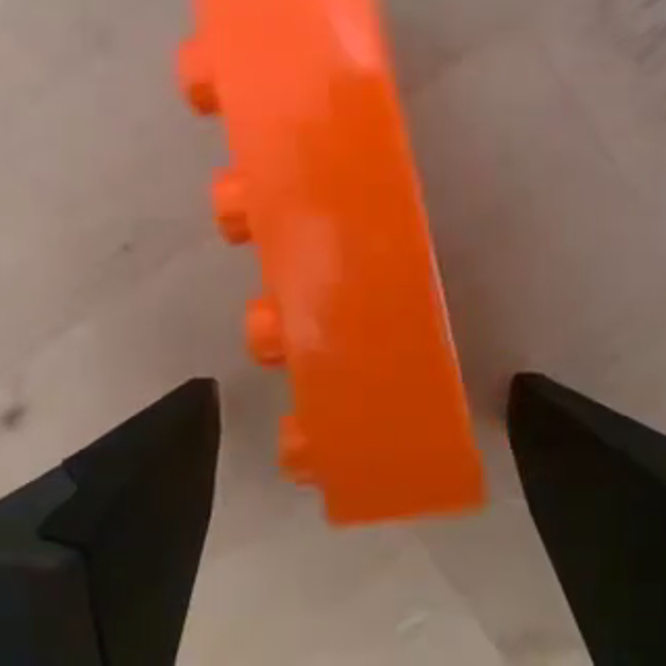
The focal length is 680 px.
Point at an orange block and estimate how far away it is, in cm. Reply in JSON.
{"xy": [284, 61], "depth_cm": 7.5}
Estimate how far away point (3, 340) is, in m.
0.109
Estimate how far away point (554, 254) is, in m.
0.101
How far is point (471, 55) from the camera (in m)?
0.097
